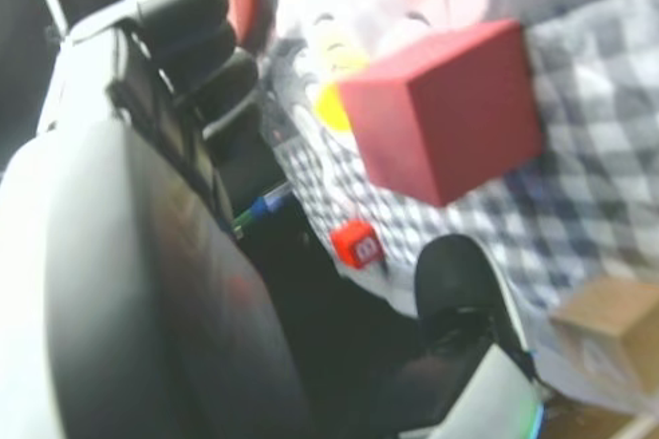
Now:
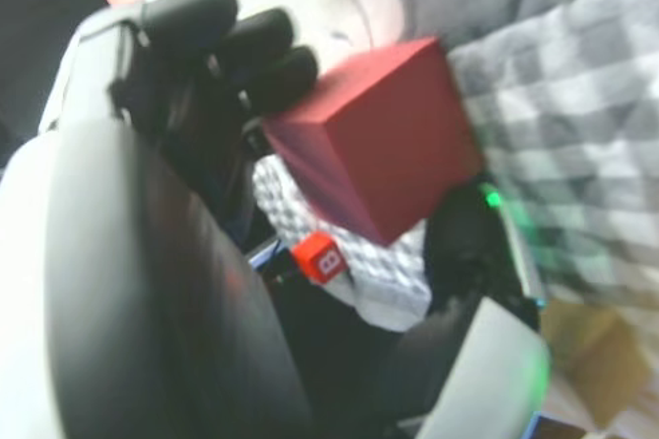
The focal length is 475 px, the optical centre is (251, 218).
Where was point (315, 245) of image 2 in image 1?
[351, 233]
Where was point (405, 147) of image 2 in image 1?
[480, 115]
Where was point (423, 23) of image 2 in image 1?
[506, 3]
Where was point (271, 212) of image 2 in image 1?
[307, 200]
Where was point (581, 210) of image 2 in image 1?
[647, 182]
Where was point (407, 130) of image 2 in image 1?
[484, 99]
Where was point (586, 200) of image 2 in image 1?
[652, 171]
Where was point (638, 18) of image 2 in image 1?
out of view
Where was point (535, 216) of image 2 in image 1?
[597, 190]
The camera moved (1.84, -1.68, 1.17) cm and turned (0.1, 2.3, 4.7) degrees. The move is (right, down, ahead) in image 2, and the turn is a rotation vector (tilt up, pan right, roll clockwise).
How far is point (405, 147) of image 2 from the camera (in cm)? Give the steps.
In image 1: (480, 115)
Lens distortion: too large to triangulate
Estimated depth: about 13.2 cm
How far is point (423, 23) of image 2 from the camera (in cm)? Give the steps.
In image 1: (506, 3)
Lens distortion: too large to triangulate
Estimated depth: about 12.9 cm
